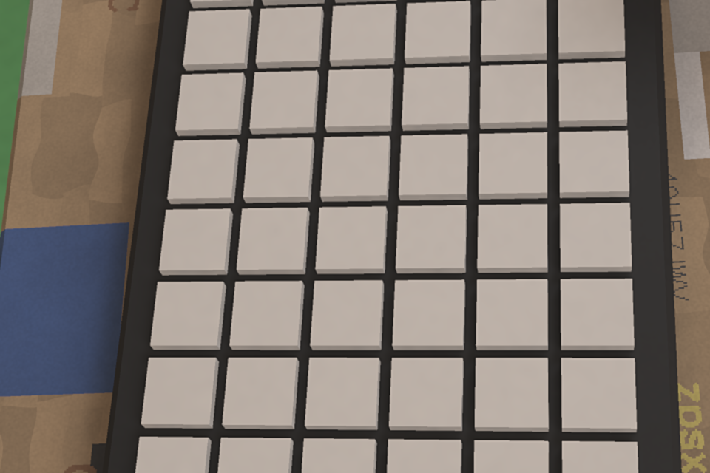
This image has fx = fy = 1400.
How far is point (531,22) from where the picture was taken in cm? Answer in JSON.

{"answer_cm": 34.8}

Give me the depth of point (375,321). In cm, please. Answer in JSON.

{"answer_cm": 32.2}

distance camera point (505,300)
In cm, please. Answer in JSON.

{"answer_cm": 31.9}

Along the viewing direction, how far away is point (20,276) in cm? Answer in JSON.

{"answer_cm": 35.9}

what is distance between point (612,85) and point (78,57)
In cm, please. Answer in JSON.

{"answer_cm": 14.6}

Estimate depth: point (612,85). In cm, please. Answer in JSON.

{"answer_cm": 33.8}

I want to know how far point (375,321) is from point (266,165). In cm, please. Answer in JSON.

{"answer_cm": 5.0}

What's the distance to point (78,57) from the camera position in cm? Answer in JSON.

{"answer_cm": 38.4}

